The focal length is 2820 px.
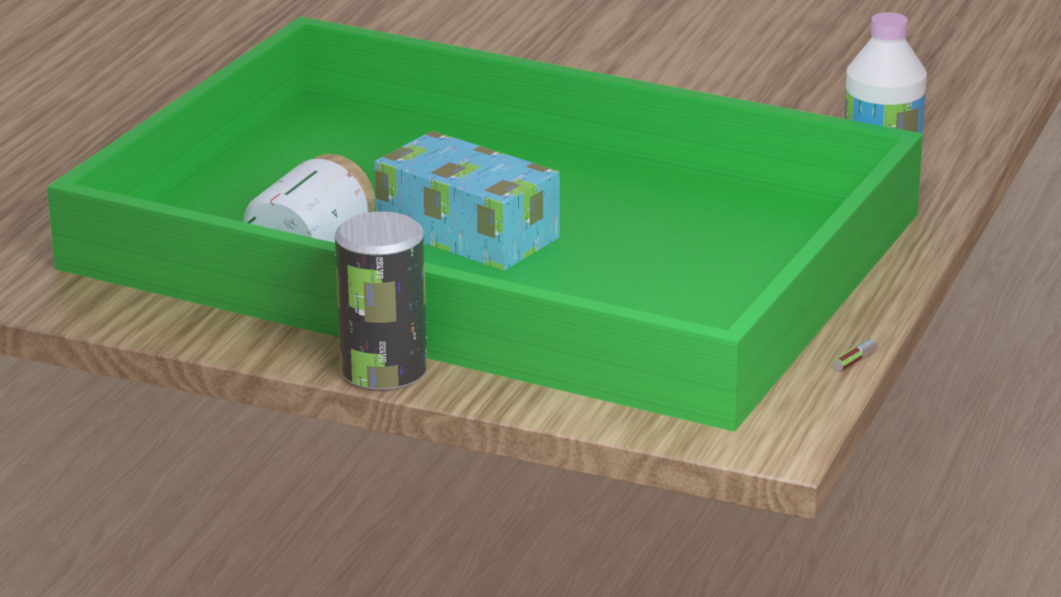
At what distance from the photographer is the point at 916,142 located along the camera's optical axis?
2.331 meters

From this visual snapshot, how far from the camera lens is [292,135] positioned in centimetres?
252.2

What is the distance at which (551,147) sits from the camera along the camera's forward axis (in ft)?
8.190

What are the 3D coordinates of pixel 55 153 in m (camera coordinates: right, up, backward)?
(-0.421, 0.128, -2.498)

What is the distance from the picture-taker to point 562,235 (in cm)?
234.1

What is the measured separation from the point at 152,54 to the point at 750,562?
873 millimetres

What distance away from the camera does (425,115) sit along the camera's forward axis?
8.361ft

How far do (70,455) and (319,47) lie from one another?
0.877 m

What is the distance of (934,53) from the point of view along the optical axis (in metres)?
2.686

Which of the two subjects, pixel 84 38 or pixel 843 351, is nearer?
pixel 843 351

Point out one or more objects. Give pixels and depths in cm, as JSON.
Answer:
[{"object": "box", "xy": [471, 198], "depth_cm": 227.6}, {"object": "battery", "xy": [855, 355], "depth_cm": 214.6}]

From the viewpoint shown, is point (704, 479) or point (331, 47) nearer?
point (704, 479)

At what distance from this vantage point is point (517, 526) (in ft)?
10.255

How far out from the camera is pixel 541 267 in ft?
7.516

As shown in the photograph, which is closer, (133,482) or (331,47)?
(331,47)

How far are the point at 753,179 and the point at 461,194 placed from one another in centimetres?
28.5

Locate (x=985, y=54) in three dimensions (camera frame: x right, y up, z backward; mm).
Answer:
(434, 232, -2683)

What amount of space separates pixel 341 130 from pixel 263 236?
363 mm
